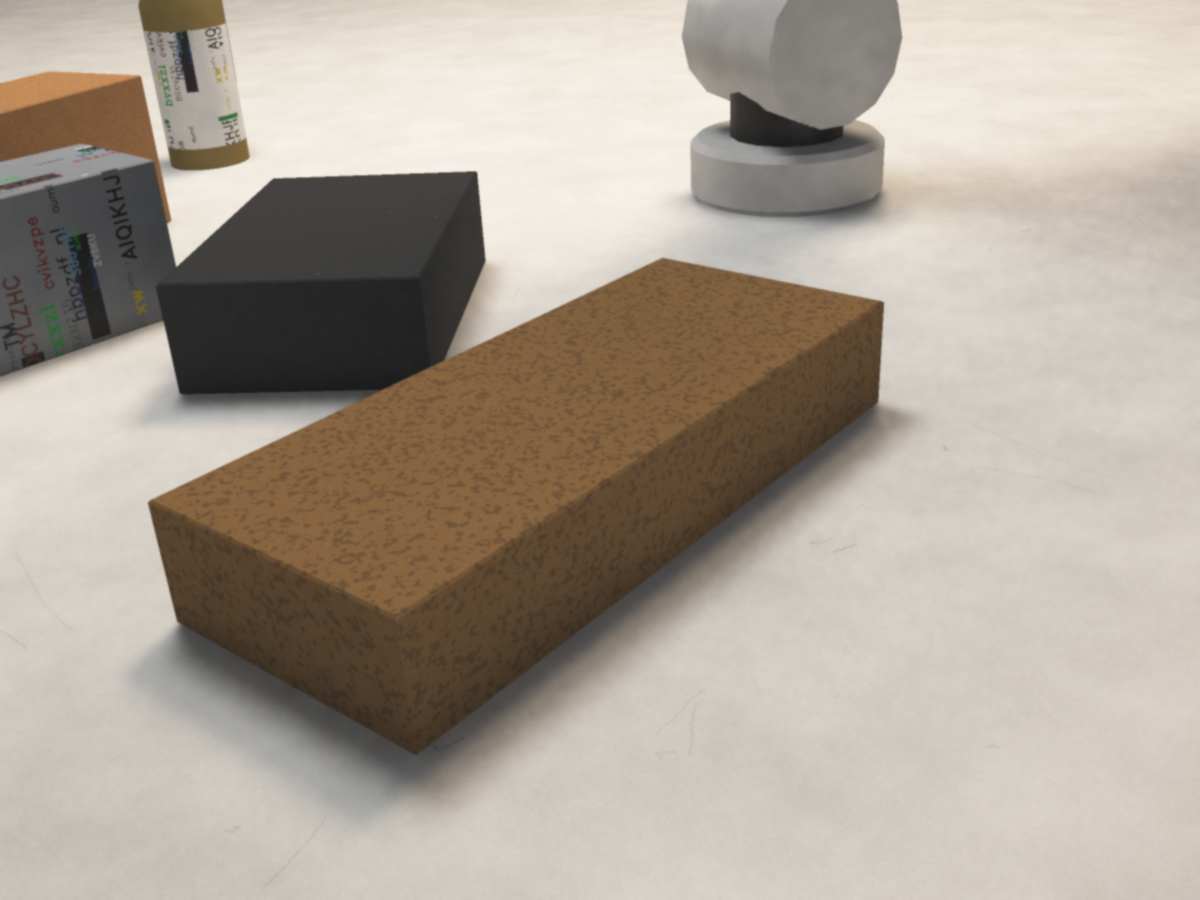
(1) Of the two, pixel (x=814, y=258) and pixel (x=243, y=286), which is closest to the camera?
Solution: Pixel (x=243, y=286) is nearer the lens.
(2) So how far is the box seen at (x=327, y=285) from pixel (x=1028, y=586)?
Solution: 0.290 meters or so.
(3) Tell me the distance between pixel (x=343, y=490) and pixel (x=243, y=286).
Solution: That's roughly 0.182 meters.
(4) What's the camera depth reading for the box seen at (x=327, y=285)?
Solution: Its depth is about 0.497 meters.
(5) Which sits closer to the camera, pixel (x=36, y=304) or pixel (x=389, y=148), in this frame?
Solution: Closer: pixel (x=36, y=304)
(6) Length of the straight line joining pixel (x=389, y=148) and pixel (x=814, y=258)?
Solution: Estimated: 0.394 meters.
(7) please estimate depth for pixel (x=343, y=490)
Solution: 0.351 meters, roughly.
